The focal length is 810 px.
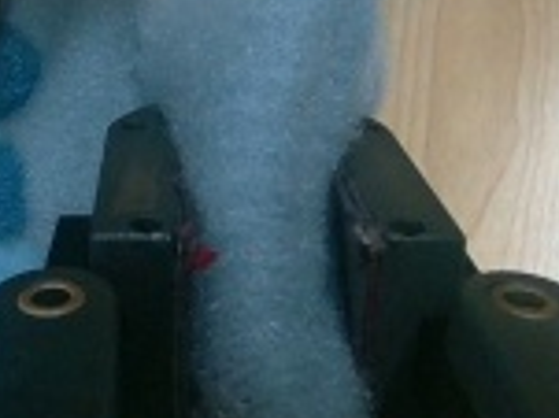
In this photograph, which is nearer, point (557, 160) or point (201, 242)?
point (201, 242)

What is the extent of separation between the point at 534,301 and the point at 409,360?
12 mm

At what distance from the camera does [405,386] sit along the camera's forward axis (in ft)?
0.25

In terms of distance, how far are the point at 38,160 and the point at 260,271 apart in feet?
0.11

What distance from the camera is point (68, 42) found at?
9.7 cm

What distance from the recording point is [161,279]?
7.1 cm

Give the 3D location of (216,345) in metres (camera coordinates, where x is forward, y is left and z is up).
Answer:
(0.078, 0.006, -0.013)

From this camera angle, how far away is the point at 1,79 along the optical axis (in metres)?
0.10

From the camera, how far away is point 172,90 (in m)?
0.09

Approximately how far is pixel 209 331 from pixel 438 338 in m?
0.02

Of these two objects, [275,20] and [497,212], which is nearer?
[275,20]

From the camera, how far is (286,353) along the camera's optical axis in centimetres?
7.6

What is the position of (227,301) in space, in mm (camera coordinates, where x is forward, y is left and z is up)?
(78, 5, -9)

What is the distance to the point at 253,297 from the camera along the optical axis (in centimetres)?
7.8

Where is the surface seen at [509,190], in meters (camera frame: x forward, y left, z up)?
(0.213, -0.057, 0.005)

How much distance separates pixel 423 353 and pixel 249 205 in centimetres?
2.2

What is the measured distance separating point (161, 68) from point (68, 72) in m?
0.01

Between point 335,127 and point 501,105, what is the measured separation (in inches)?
5.51

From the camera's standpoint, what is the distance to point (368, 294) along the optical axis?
0.07m

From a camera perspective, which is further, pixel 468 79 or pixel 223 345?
pixel 468 79

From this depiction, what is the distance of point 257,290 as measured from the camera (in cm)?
7.8
